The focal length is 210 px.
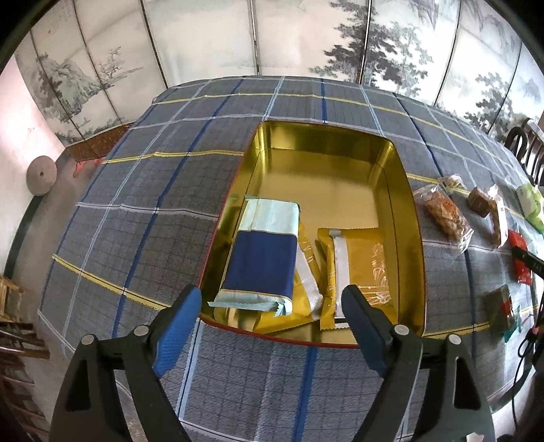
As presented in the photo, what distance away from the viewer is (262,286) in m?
0.147

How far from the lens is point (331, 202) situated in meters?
0.232

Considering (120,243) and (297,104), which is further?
(297,104)

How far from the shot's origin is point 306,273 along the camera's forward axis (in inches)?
6.81

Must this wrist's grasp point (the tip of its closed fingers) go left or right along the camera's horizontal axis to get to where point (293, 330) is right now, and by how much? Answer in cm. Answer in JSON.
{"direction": "right", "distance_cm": 1.9}

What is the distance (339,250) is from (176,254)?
164mm

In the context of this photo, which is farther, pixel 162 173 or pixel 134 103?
pixel 134 103

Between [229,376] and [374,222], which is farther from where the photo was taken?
[374,222]

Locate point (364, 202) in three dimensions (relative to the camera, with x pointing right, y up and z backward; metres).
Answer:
(0.111, 0.034, -0.230)

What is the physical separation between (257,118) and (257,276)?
289 mm

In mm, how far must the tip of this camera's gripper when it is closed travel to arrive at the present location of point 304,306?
44

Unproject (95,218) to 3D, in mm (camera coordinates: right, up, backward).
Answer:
(-276, 20, -242)

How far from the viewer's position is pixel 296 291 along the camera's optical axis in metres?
0.162

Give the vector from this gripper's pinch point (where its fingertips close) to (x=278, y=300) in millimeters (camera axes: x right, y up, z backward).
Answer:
(6, -13, -9)

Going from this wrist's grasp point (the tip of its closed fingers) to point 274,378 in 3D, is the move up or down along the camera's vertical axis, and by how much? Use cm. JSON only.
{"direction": "down", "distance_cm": 9.0}

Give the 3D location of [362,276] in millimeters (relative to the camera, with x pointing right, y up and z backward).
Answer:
(78, -39, -165)

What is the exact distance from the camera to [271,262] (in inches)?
6.36

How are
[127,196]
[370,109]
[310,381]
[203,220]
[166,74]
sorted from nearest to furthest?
1. [310,381]
2. [203,220]
3. [127,196]
4. [370,109]
5. [166,74]

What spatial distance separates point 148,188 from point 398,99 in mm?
598

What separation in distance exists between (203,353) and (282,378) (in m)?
0.072

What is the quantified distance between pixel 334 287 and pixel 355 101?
40.4 cm

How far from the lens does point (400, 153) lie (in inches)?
10.85

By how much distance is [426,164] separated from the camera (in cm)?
26.4

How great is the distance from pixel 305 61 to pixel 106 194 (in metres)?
0.946

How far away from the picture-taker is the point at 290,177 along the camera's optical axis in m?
0.252

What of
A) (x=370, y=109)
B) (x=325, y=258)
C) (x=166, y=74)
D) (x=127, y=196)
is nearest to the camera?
(x=325, y=258)

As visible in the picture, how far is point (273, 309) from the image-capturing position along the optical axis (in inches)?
5.58
